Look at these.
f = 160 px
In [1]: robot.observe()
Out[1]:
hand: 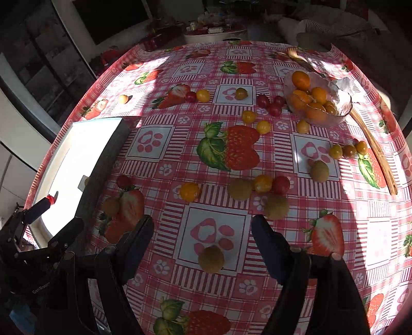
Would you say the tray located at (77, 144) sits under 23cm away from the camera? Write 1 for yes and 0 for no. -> 0
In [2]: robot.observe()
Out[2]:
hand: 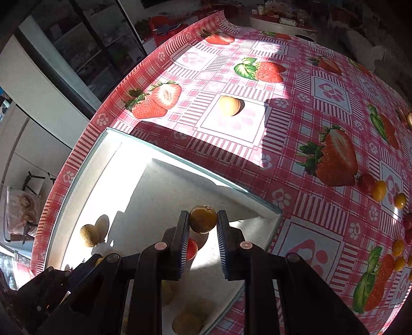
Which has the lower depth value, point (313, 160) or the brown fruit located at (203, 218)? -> the brown fruit located at (203, 218)
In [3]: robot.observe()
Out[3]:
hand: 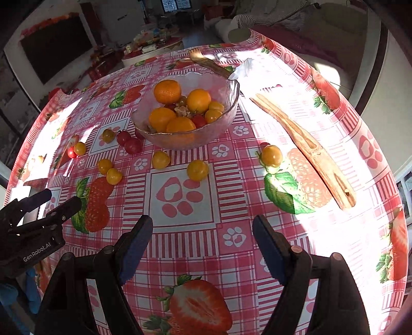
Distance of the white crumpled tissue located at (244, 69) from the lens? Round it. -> 20cm
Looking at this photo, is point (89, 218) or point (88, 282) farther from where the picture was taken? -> point (89, 218)
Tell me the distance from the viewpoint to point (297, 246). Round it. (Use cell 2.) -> 11cm
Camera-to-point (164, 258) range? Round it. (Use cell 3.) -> 13cm
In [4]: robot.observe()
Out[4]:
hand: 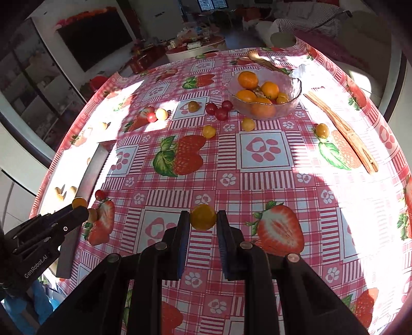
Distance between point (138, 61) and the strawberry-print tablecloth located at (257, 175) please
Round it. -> 331cm
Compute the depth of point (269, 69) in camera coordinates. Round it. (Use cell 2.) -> 20cm
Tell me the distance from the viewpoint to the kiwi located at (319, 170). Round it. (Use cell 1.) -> 15cm
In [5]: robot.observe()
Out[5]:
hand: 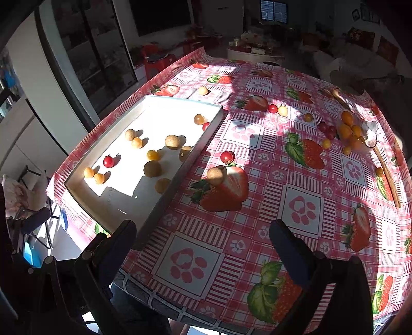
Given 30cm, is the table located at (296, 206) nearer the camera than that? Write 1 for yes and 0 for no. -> 1
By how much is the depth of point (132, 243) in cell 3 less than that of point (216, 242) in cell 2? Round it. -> 5cm
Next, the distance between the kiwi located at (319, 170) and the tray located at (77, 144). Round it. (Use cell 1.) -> 47cm
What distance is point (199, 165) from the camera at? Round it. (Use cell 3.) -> 15cm
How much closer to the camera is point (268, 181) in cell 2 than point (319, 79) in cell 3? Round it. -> 2cm
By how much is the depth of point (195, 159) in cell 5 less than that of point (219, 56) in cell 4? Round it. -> 19cm
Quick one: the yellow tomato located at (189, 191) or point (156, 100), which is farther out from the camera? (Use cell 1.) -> point (156, 100)
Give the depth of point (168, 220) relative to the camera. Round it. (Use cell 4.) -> 19cm
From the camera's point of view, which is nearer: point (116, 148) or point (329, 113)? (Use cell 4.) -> point (329, 113)
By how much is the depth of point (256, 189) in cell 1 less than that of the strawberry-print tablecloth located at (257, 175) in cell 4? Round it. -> 3cm
